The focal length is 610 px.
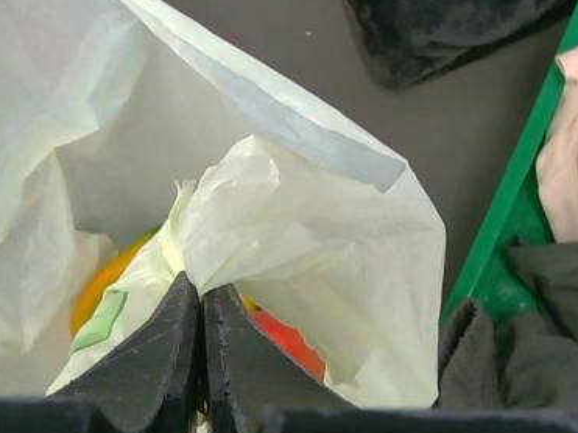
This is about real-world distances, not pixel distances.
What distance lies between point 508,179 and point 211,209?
28.8 centimetres

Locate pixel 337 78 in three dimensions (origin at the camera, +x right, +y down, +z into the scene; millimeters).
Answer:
(38, -110, 491)

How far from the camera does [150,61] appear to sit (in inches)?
11.73

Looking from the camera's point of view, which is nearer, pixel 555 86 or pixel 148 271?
pixel 148 271

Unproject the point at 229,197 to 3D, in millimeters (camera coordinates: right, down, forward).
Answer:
(-14, -4, 139)

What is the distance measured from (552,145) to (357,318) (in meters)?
0.284

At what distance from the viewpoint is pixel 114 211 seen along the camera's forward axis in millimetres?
370

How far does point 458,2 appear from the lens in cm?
42.0

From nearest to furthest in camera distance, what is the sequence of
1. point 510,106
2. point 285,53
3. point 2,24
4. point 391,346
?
point 391,346 < point 2,24 < point 510,106 < point 285,53

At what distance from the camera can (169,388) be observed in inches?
3.08

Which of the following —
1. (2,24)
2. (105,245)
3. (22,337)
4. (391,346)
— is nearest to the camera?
(391,346)

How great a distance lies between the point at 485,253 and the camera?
37.4 cm

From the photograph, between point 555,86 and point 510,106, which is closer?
point 555,86

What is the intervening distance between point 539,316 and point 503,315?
33mm

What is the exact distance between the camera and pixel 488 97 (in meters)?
0.463

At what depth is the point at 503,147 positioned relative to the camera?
0.452 meters

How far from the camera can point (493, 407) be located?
0.350m

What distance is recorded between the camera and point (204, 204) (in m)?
0.137

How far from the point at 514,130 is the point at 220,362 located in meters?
0.410

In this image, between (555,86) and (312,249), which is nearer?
(312,249)

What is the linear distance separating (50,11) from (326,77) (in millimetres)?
263

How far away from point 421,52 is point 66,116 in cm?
25.4

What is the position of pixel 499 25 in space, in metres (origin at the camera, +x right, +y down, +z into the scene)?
(0.141, -0.129, 0.425)
